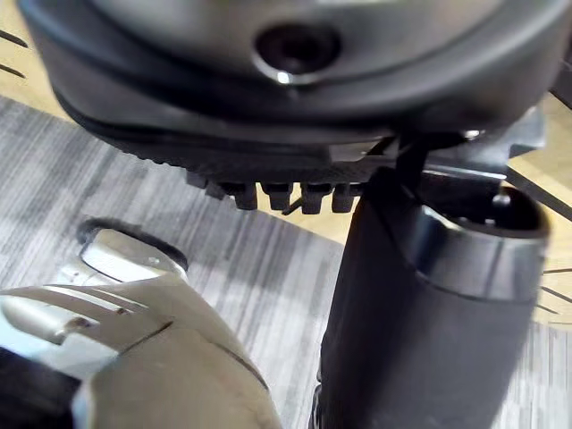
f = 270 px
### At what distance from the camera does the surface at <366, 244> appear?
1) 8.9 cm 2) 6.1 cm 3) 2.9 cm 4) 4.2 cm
2

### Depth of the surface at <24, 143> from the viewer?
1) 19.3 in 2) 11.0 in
1

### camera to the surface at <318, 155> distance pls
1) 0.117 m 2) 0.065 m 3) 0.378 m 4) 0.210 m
2

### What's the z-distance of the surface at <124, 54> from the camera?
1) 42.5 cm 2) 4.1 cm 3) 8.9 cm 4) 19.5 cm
2

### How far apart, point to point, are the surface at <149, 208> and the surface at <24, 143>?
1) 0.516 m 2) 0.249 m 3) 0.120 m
2

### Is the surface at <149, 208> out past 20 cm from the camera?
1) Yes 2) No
1

